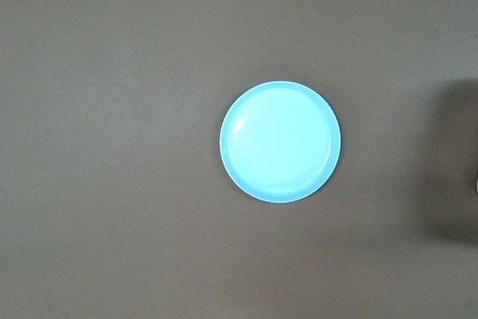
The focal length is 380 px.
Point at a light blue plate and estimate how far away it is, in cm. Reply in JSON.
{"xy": [279, 136], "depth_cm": 59.8}
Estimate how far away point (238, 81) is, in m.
0.596
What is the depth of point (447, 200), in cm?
61.3
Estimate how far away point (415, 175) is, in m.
0.609
